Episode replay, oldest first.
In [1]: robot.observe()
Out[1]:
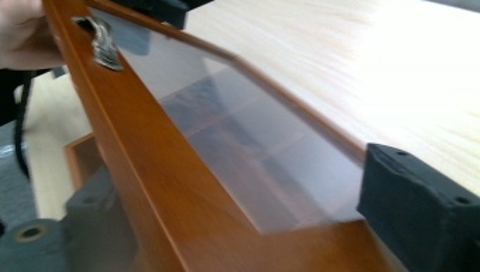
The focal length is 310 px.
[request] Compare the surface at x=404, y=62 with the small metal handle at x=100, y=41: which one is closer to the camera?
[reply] I'd say the small metal handle at x=100, y=41.
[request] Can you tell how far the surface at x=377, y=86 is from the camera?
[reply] I'd say 36.1 cm.
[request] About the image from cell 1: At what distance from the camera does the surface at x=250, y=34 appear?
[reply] About 49.7 cm.
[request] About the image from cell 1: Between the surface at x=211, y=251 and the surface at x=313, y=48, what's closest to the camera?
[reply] That would be the surface at x=211, y=251.
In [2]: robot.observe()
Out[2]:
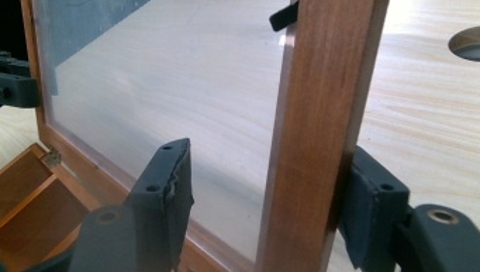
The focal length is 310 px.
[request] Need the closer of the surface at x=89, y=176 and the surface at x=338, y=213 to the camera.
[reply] The surface at x=338, y=213, I think.
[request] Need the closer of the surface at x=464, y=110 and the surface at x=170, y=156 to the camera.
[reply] It looks like the surface at x=170, y=156 is nearer.
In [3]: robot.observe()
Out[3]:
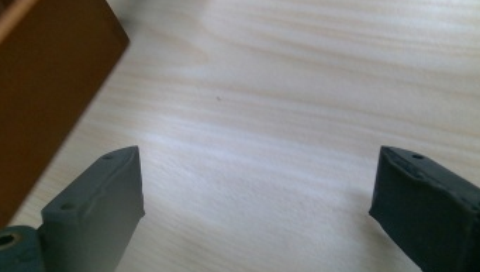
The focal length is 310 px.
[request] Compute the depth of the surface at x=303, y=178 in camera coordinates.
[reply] 12.3 cm or so.
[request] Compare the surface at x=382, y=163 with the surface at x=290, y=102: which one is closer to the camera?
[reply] That's the surface at x=382, y=163.
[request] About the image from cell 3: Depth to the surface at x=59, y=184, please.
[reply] I'd estimate 13.9 cm.
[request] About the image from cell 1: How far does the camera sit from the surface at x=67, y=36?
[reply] Looks like 14.0 cm.
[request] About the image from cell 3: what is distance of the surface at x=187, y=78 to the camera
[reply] I'd estimate 15.5 cm.
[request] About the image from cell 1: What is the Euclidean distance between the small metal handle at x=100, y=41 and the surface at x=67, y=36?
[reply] Best guess: 1.5 cm.
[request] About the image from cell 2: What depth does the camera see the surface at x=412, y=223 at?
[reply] Somewhere near 6.6 cm.
